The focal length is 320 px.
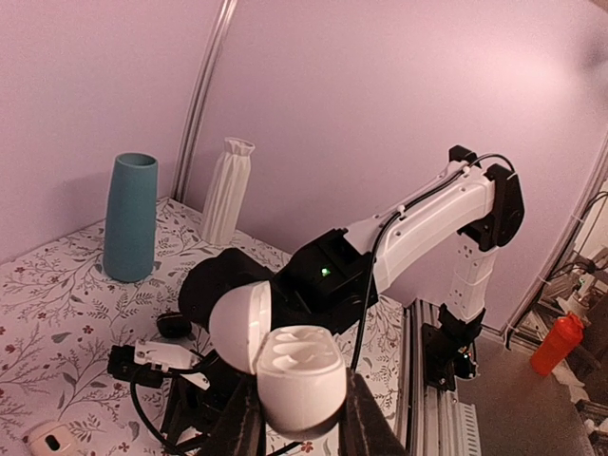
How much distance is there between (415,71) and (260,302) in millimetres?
718

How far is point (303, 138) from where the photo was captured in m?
0.77

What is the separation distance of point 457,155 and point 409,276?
0.50 m

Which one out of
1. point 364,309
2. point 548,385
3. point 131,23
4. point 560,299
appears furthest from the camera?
point 560,299

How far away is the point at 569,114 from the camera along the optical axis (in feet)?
1.82

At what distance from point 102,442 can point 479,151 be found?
2.802 feet

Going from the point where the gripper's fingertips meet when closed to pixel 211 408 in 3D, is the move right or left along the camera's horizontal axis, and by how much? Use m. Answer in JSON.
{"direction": "left", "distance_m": 0.079}

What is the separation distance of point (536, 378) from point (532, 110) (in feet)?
2.15

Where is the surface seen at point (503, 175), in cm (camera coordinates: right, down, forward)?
(22.1, -5.3, 30.5)

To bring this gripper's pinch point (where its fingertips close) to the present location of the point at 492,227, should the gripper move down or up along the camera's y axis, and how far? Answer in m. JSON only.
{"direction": "up", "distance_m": 0.047}

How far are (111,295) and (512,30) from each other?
98.6 cm

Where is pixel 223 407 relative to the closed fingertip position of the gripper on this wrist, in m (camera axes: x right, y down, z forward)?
(-0.070, 0.115, 0.163)

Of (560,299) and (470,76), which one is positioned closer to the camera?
(470,76)

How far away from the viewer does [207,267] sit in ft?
0.86

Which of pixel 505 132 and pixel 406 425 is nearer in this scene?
pixel 406 425

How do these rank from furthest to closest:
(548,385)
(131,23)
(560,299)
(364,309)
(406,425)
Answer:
(560,299), (548,385), (131,23), (406,425), (364,309)

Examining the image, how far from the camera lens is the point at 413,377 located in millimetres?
528

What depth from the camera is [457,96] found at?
63.6cm

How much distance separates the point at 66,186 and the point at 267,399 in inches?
25.08

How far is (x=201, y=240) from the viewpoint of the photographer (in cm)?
73.1

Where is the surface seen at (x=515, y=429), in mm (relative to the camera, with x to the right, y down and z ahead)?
(412, 396, 439)

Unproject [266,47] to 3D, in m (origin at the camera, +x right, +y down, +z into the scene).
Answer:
(-0.086, -0.443, 0.728)

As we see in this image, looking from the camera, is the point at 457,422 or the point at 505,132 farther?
the point at 505,132

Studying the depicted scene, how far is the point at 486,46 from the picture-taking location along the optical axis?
1.895ft

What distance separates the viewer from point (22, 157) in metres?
0.39

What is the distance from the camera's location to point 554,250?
0.66 metres

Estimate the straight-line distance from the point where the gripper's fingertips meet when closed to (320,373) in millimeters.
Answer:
29
